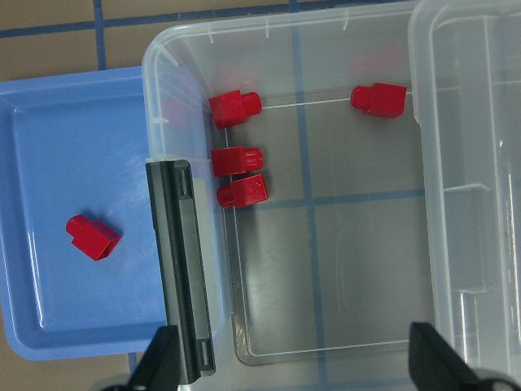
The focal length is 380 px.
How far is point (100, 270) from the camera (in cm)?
47.2
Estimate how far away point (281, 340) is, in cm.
47.0
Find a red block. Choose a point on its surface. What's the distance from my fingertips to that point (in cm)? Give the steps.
Where the fingertips would meet: at (292, 332), depth ≈ 16.0 cm
Red block: at (94, 238), depth ≈ 44.2 cm
Forward = object depth − fingertip depth = 44.2 − 16.0 = 28.2 cm
Right of the fingertips ≈ -20.9 cm
Down from the fingertips ≈ -0.9 cm
Total distance = √(forward² + right² + down²) = √(28.2² + (-20.9)² + (-0.9)²) = 35.1 cm
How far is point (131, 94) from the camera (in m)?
0.46
